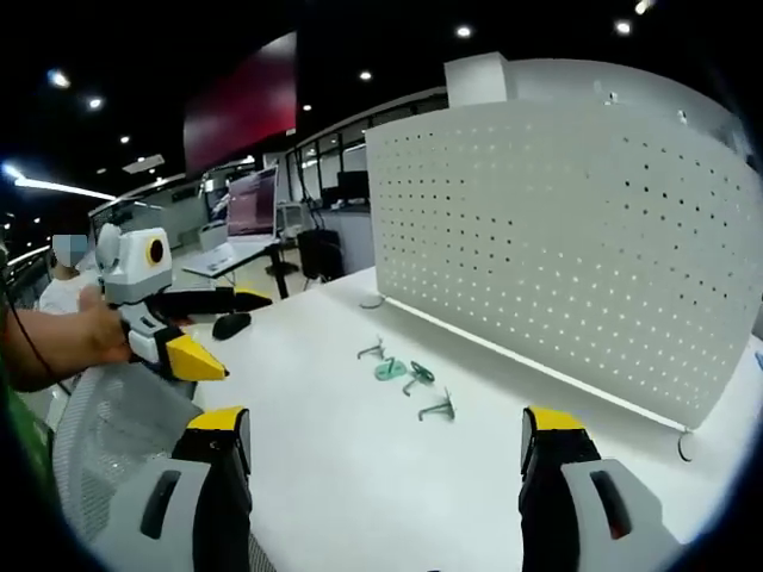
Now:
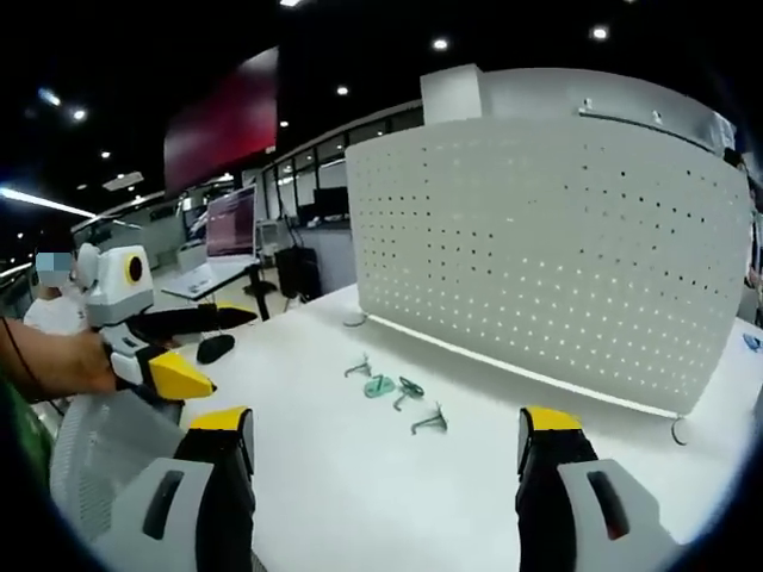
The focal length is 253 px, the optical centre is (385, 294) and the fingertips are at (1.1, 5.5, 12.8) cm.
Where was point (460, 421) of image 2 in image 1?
[468, 410]
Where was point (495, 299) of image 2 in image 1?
[512, 289]
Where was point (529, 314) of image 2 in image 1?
[546, 306]
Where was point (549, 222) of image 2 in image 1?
[569, 212]
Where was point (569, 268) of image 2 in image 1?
[588, 262]
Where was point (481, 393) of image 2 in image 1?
[491, 383]
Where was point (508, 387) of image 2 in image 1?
[519, 379]
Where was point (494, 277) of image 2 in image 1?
[512, 265]
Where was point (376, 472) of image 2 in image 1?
[380, 456]
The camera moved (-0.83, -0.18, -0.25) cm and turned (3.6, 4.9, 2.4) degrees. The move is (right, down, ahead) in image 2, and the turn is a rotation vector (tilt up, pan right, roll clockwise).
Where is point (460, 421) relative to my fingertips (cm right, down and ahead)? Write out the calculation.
Same point in image 1: (468, 410)
Lens distortion: too large to triangulate
Estimated depth ~ 28.0 cm
Right of the camera ~ 9.4 cm
Down from the camera ~ 16.0 cm
Offset = (right, down, depth) - fingertips = (9.4, 16.0, 28.0) - (1.1, 5.5, 12.8) = (8.3, 10.5, 15.2) cm
Is that point where the fingertips would close? no
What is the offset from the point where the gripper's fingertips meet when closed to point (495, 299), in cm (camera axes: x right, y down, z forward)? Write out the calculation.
Same point in image 1: (512, 289)
Lens distortion: small
Corrected for the turn = (512, 289) rotated by (-3.6, -4.9, -2.4) degrees = (486, 300)
Shift in x = 486 - 495 = -9 px, too small to triangulate
Estimated depth ~ 34.2 cm
Right of the camera ~ 15.9 cm
Down from the camera ~ 0.7 cm
Offset = (right, down, depth) - fingertips = (15.9, 0.7, 34.2) - (1.1, 5.5, 12.8) = (14.8, -4.8, 21.4) cm
Is that point where the fingertips would close? no
